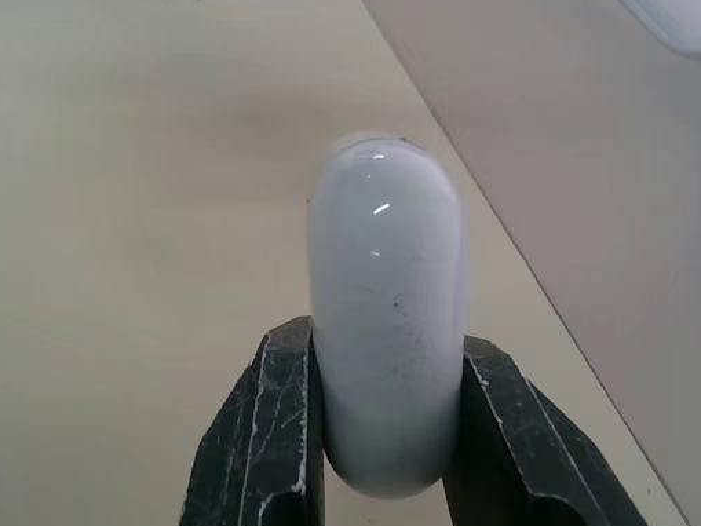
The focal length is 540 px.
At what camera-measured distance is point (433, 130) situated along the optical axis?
0.822ft

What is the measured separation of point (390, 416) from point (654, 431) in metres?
0.17

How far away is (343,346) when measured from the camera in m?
0.07

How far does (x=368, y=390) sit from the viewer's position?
69 mm

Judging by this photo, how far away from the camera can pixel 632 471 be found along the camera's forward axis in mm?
185

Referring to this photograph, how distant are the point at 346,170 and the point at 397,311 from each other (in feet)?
0.07

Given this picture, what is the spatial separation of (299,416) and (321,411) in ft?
0.04

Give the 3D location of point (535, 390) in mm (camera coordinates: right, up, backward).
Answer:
(24, -16, -69)

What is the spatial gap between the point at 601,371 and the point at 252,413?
0.18m

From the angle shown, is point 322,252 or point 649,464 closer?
point 322,252

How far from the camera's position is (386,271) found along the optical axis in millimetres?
69

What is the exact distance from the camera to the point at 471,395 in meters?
0.07

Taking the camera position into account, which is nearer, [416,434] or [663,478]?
[416,434]

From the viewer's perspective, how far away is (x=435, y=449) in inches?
2.82

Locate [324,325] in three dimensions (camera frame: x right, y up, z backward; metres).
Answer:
(-0.004, -0.008, -0.072)

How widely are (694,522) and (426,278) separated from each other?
17.8 cm

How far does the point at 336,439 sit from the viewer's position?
0.07m

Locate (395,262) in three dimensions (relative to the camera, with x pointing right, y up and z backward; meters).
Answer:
(0.006, 0.000, -0.069)

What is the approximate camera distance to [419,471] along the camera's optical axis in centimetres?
7.1

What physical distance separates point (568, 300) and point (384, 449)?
0.564 feet

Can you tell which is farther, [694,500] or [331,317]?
[694,500]
